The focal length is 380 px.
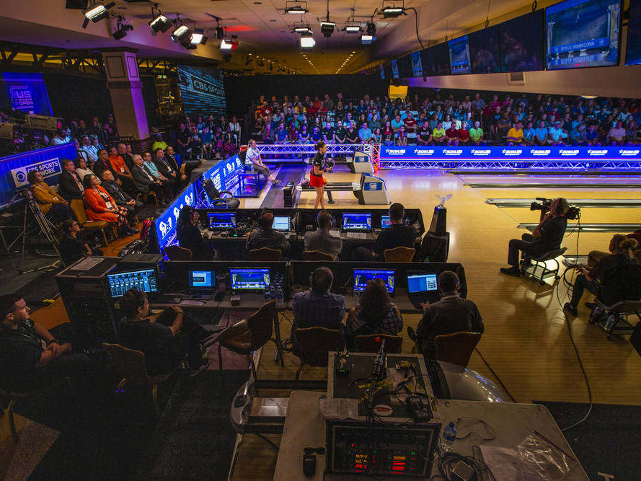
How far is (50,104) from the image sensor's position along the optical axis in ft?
51.1

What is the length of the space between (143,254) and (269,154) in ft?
35.8

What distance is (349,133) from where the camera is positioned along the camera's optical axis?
14927mm

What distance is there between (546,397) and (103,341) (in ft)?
16.0

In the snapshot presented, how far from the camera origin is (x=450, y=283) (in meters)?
3.55

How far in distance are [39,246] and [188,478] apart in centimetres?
654

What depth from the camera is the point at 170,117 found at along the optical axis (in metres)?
18.6

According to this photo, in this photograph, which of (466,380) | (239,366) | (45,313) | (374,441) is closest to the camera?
(374,441)

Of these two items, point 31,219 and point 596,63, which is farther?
point 31,219

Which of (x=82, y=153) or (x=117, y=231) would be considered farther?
(x=82, y=153)

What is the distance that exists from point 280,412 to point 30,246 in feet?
23.6

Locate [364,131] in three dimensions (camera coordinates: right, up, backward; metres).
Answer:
(1.73, 4.27, -14.75)

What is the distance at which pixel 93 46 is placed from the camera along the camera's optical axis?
11.2m

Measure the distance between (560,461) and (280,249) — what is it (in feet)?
13.2

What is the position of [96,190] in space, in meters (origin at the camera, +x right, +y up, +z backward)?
(-4.37, 0.97, -7.40)

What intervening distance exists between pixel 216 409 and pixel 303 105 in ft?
51.5

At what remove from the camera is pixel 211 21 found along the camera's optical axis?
1116 centimetres

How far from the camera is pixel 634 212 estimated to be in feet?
31.1

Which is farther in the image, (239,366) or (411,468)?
(239,366)

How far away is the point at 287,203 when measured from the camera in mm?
9461

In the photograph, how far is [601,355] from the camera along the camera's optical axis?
14.9 ft

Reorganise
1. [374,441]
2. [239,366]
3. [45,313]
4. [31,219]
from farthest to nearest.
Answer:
[31,219], [45,313], [239,366], [374,441]

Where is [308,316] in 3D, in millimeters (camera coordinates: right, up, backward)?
(-112, -755, -3722)
